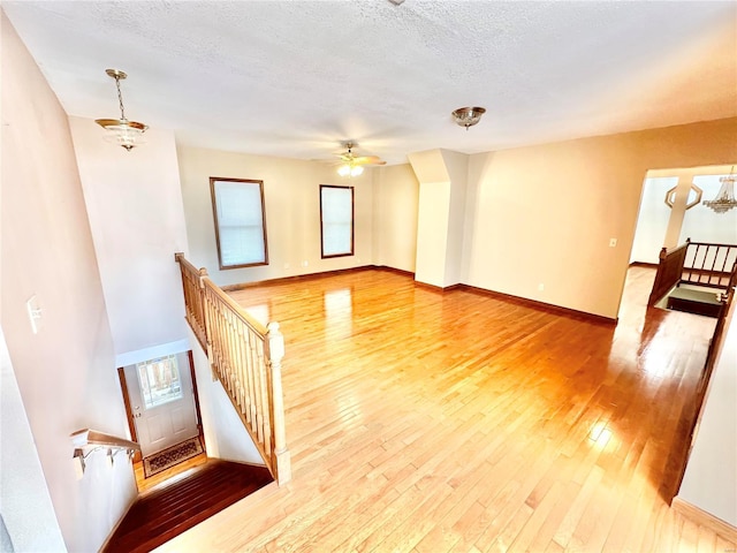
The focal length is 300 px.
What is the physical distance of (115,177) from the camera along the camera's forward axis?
3.27m

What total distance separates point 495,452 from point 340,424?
3.59 ft

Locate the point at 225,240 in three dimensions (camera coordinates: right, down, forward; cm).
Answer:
(-262, -66, 543)

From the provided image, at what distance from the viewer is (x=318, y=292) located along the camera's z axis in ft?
18.4

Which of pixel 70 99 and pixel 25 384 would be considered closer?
pixel 25 384

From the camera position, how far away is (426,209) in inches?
221

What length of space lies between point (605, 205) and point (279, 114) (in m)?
4.23

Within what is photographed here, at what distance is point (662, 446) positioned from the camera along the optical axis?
2.03 m

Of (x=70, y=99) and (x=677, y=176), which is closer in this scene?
(x=70, y=99)

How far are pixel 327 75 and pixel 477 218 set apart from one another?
13.0 feet

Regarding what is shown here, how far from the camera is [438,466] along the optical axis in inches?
74.0

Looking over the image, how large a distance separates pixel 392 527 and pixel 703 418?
5.57 feet

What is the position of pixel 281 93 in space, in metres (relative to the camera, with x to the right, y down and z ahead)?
(-0.74, -1.55, 2.53)

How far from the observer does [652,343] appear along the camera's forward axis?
354cm

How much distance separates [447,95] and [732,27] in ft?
5.29

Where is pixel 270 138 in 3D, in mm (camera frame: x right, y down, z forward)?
(-1379, -1928, 4156)

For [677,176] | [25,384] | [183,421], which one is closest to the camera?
[25,384]

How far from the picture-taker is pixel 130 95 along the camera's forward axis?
2.54 m

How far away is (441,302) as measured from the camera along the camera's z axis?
16.4ft

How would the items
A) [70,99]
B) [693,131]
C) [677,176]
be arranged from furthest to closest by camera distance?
[677,176], [693,131], [70,99]

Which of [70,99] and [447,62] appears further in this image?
[70,99]

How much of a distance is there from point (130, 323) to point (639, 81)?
5485 mm

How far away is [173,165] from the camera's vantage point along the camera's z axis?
3611mm
